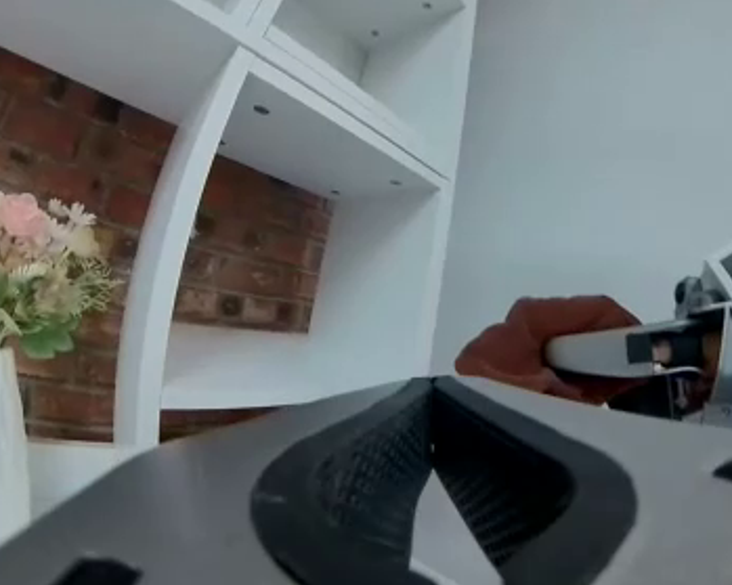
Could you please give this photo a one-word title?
Gripper
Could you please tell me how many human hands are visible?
One hand
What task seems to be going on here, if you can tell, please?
Unclear; perhaps handling a gripper device
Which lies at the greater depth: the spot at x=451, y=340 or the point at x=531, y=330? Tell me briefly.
Looks like the spot at x=451, y=340.
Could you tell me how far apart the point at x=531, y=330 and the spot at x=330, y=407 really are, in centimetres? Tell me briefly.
I get 17.7 cm.
